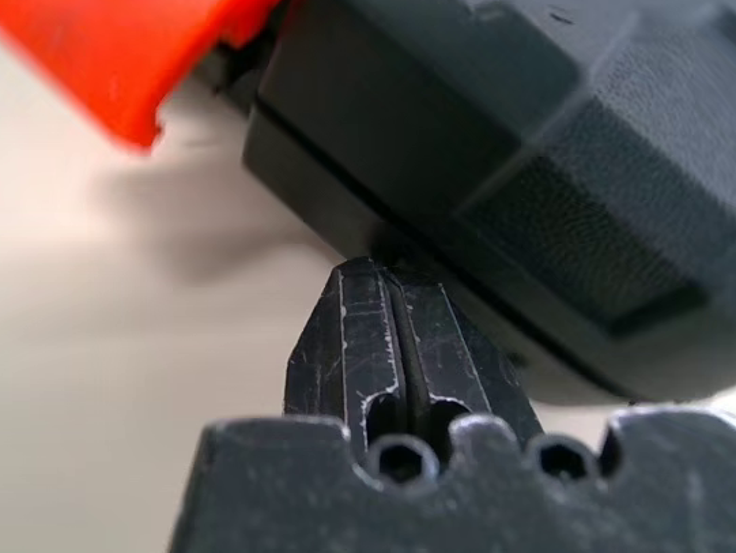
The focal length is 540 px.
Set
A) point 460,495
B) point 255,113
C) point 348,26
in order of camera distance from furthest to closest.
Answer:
point 255,113 > point 348,26 > point 460,495

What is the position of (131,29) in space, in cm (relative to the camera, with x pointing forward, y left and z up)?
(6.7, 3.0, 3.2)

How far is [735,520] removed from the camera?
4.2 cm

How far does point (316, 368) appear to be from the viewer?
6.5 centimetres

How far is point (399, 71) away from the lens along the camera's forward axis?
0.067 m

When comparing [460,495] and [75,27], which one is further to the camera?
[75,27]

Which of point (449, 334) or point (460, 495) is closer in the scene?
point (460, 495)

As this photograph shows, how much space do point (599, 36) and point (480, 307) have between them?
0.042 meters

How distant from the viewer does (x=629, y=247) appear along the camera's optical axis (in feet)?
0.210

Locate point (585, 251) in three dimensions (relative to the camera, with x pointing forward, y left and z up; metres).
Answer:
(0.069, -0.027, 0.003)

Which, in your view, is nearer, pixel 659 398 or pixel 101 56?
pixel 101 56

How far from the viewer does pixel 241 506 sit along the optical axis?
42mm

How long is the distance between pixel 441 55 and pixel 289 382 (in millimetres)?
43

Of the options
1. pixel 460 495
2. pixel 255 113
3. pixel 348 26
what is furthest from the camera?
pixel 255 113

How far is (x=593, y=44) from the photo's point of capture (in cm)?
6.5

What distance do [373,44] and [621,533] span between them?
5.7 cm

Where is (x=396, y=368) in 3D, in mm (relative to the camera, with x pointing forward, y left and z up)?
(63, -3, -11)

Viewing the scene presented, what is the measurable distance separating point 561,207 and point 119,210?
88 millimetres

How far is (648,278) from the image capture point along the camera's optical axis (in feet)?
0.218

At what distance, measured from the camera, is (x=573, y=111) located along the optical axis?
0.206 ft

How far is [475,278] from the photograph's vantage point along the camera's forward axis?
3.32 inches

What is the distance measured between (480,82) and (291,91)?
1.12 inches

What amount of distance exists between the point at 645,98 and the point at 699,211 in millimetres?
15
